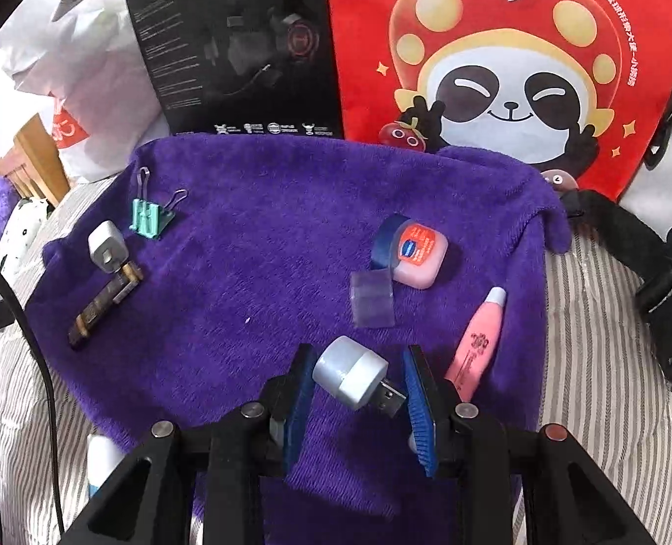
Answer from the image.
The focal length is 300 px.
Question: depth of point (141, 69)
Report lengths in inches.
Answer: 8.6 in from the camera.

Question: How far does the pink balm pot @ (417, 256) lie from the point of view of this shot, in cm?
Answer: Roughly 14.4 cm.

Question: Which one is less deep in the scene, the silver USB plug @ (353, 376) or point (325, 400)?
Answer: That would be the silver USB plug @ (353, 376).

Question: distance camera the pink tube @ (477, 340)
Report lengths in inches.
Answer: 4.8 in or so.

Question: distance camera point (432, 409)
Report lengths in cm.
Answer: Around 7.5 cm.

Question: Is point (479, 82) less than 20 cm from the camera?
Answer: yes

